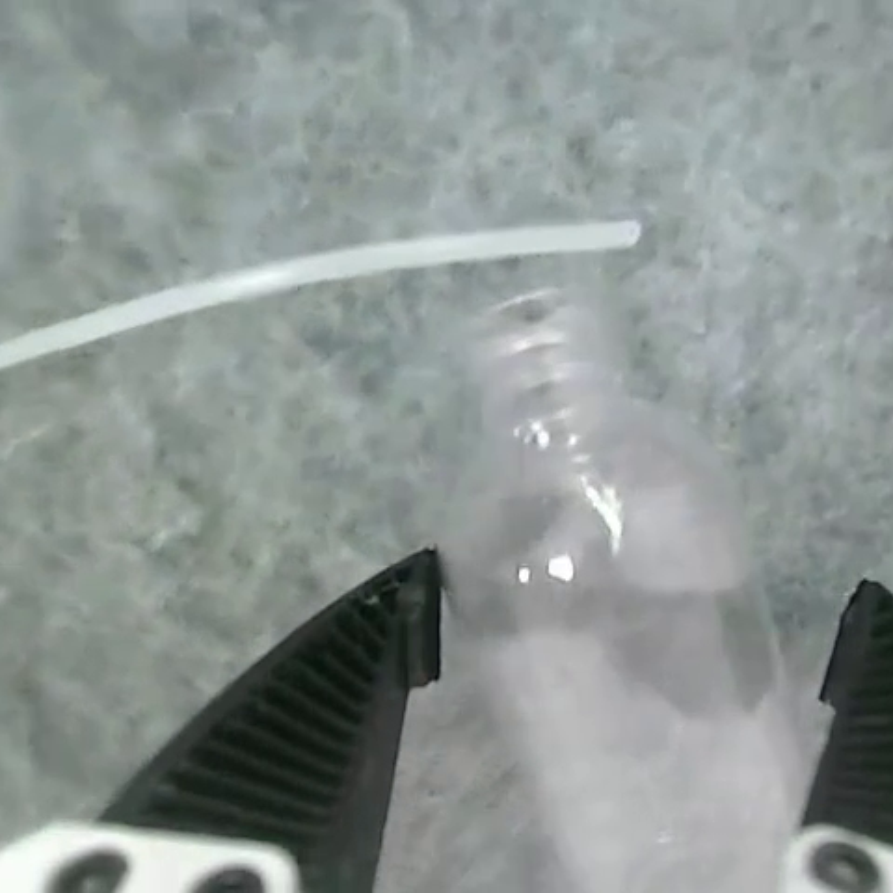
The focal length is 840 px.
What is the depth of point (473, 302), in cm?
12.2
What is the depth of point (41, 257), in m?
0.11
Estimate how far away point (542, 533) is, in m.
0.14
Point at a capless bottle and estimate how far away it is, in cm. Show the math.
Position in the image: (609, 560)
Opposite edges: (463, 643), (750, 564)
Span in pixels = sqrt((750 - 463)**2 + (643 - 564)**2) = 298 px
Actual span ~ 5.1 cm
Distance = focal length * actual span / span in pixels = 840 * 5.1 / 298 = 14.4 cm
